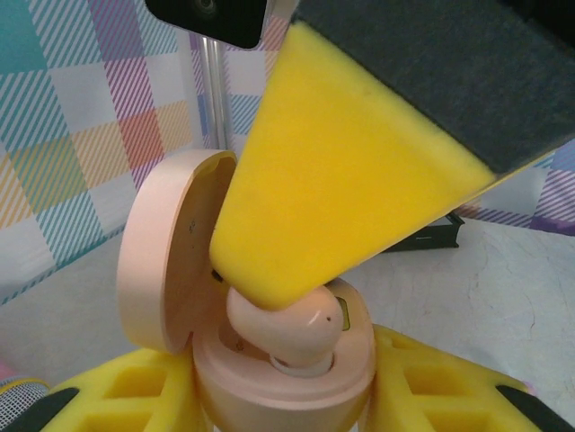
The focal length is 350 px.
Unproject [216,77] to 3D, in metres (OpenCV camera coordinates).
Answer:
(-0.141, -0.296, 0.748)

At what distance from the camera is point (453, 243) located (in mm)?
514

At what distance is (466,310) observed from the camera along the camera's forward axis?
40.7 centimetres

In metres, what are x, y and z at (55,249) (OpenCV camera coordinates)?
(-0.334, 0.048, 0.514)

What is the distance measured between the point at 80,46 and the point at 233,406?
0.59 m

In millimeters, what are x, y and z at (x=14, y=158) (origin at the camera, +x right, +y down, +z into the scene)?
(-342, -74, 445)

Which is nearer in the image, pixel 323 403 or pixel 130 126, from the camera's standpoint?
pixel 323 403

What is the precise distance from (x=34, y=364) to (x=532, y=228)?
0.77 metres

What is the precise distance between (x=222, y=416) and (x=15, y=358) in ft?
1.37

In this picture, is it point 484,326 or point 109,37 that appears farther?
point 109,37

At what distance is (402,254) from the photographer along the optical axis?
0.51 meters

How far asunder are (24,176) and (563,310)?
2.251ft

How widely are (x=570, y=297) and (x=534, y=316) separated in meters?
0.07

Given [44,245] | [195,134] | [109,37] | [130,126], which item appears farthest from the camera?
[195,134]

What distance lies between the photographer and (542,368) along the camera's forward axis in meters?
0.34

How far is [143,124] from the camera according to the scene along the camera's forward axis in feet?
2.06

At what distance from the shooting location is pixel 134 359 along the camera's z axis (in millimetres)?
68

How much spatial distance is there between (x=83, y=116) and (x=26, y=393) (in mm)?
388

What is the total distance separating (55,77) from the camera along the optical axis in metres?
0.47

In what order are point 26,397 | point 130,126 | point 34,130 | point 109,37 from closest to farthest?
point 26,397
point 34,130
point 109,37
point 130,126

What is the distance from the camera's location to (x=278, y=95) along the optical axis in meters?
0.04

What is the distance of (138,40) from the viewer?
23.06 inches

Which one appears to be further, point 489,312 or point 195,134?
point 195,134
